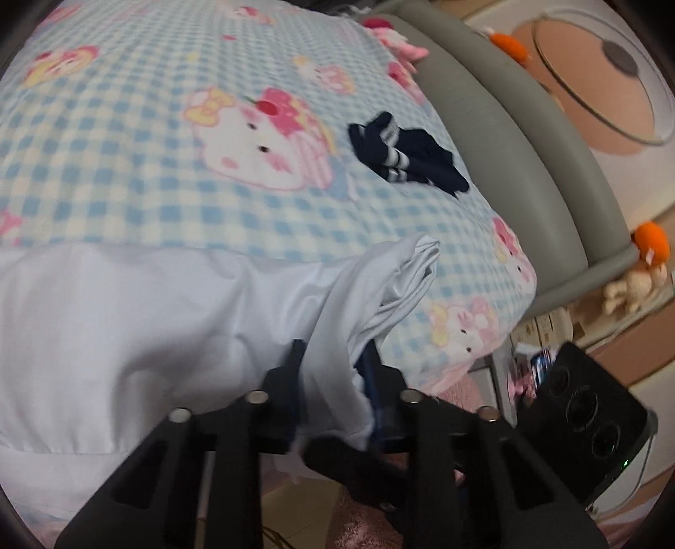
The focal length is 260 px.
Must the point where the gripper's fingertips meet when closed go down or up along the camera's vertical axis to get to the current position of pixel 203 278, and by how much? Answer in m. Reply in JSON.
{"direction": "up", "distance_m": 0.035}

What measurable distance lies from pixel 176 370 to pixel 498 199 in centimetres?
79.8

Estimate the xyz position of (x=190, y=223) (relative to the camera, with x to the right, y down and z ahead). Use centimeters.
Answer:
(-9.1, -3.6, 15.0)

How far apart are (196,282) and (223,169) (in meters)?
0.118

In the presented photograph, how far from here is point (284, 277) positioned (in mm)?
136

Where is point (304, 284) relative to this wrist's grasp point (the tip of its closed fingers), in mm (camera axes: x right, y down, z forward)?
(-13, -32, 7)

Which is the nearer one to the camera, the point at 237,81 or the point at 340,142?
the point at 237,81

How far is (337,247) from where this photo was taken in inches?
9.10

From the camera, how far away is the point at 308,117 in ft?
0.993

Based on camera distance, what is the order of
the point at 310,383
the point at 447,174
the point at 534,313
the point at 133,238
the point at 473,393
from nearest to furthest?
1. the point at 310,383
2. the point at 133,238
3. the point at 473,393
4. the point at 447,174
5. the point at 534,313

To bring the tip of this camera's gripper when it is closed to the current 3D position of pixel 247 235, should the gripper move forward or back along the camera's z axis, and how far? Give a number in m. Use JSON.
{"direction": "forward", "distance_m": 0.043}

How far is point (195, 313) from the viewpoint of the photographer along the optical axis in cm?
10.9

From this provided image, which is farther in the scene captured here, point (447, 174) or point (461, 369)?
point (447, 174)

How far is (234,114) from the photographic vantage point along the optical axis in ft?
0.740

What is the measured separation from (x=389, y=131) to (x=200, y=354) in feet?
1.278

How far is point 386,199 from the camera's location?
323mm

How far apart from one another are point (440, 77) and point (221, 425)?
1.053 metres

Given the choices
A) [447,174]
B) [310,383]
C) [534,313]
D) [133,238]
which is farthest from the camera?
[534,313]

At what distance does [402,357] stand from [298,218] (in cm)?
16.1

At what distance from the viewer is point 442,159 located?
0.409 metres

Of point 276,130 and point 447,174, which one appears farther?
point 447,174

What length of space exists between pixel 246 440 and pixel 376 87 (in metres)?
0.678

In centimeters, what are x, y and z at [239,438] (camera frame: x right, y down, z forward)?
(-2.6, 4.6, 6.1)

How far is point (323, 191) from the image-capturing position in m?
0.260

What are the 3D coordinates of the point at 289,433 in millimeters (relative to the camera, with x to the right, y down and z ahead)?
(-13, 48, 69)

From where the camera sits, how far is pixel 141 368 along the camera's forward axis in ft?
0.296

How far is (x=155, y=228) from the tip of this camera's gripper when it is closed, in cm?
13.0
